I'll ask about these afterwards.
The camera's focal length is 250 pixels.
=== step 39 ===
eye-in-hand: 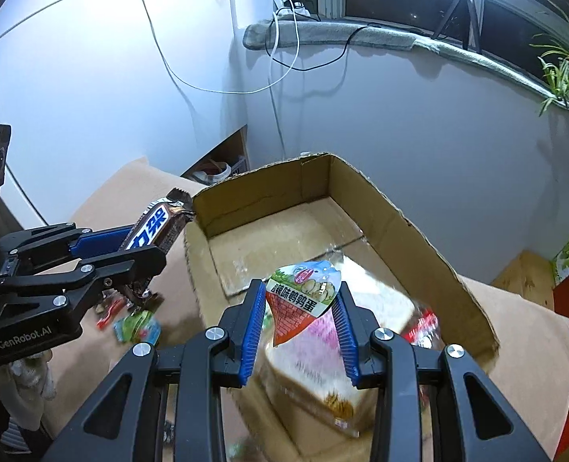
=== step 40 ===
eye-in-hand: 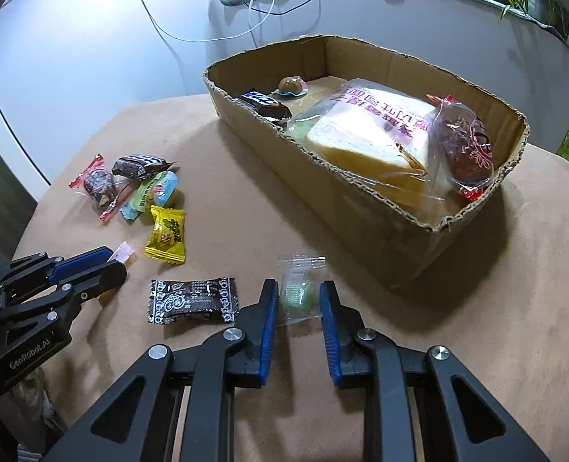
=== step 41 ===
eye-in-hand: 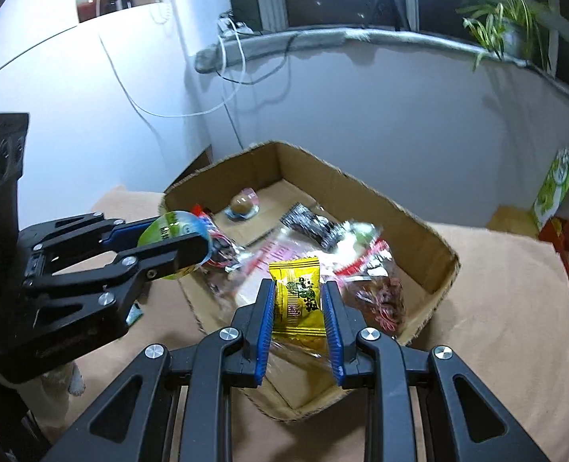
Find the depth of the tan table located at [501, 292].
About 16.9 cm.

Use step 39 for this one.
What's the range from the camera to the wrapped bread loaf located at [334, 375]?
About 13.9 cm.

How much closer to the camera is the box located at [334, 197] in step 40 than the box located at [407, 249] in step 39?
8.9 cm.

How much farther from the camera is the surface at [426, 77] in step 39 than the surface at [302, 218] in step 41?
16.1 cm.

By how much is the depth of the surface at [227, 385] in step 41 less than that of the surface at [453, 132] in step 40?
5.3 cm.

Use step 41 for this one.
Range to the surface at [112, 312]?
About 7.3 cm.

